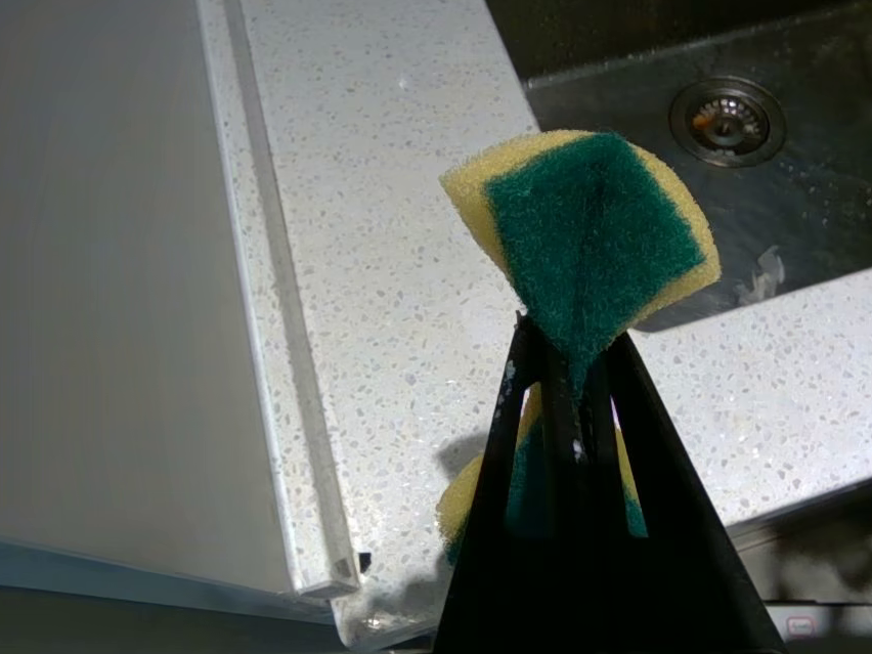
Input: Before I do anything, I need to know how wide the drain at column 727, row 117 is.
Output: I'd say 11.2 cm.
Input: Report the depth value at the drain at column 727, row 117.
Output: That's 65.4 cm.
